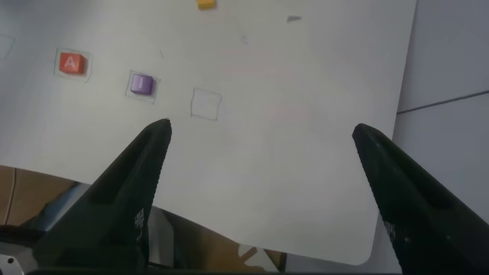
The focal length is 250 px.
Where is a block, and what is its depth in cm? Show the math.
Location: (72, 60)
Endpoints: (71, 53), (71, 73)
Apparent size = 73 - 53 = 20 px
Real size ≈ 3.3 cm
Distance = focal length × real size / apparent size = 250 × 3.3 / 20 = 41.2 cm
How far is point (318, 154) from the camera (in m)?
0.46
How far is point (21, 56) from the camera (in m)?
0.40
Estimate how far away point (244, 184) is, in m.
0.44
